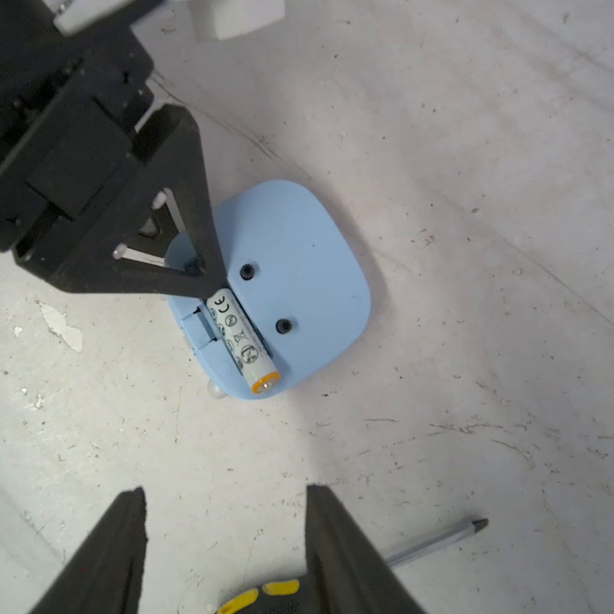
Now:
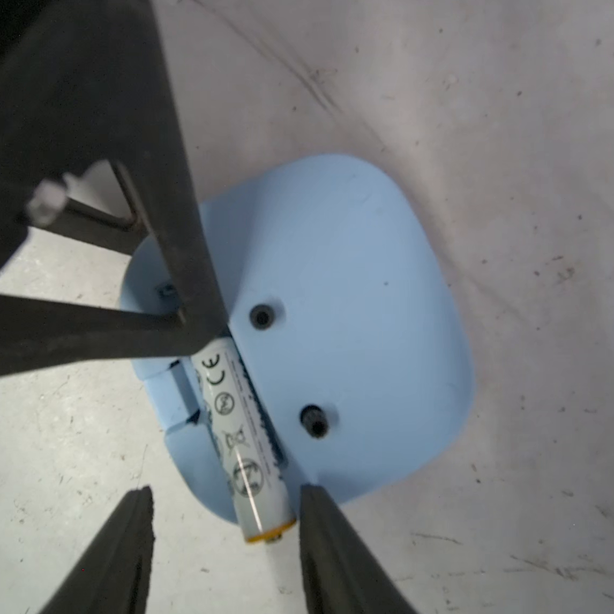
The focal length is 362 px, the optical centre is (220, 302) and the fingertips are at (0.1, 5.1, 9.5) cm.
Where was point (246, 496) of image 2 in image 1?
[249, 363]
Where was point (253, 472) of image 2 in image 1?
[252, 351]
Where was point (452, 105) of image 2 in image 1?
[346, 148]
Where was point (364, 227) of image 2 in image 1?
[297, 218]
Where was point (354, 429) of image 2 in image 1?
[308, 331]
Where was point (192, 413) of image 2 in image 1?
[212, 338]
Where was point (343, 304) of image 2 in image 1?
[292, 261]
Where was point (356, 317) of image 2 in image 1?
[300, 267]
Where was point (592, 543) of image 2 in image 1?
[478, 407]
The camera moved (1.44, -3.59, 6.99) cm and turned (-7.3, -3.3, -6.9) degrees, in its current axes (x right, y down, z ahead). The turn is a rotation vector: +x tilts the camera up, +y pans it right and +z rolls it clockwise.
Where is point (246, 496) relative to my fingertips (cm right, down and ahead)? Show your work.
Match in image 1: (249, 363)
Lens distortion: small
Corrected for the turn = (249, 363) rotated by (7.3, 3.3, 6.9) degrees = (265, 321)
Parallax in y = 321 - 496 = -175 px
Pixels from centre = 321 - 302 = 19 px
Depth = (focal length * move down - pixels from centre * move ahead) / parallax = (362 * (-3.59) - 19 * 6.99) / (-175) = (-1299.58 - 132.81) / (-175) = -1432.39 / (-175) = 8.2 cm
Right of the camera ~ 0.6 cm
Down from the camera ~ 4.1 cm
From the fingertips = (right, down, depth) - fingertips = (0.6, 4.1, 8.2) - (0.1, 5.1, 9.5) = (0.5, -1.0, -1.3) cm
Between the fingers? maybe
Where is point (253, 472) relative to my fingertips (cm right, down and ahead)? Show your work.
Match in image 1: (252, 351)
Lens distortion: small
Corrected for the turn = (252, 351) rotated by (7.3, 3.3, 6.9) degrees = (269, 310)
Parallax in y = 310 - 472 = -162 px
Pixels from centre = 310 - 302 = 8 px
Depth = (focal length * move down - pixels from centre * move ahead) / parallax = (362 * (-3.59) - 8 * 6.99) / (-162) = (-1299.58 - 55.92) / (-162) = -1355.5 / (-162) = 8.4 cm
Right of the camera ~ 0.8 cm
Down from the camera ~ 3.7 cm
From the fingertips = (right, down, depth) - fingertips = (0.8, 3.7, 8.4) - (0.1, 5.1, 9.5) = (0.7, -1.4, -1.1) cm
Between the fingers? maybe
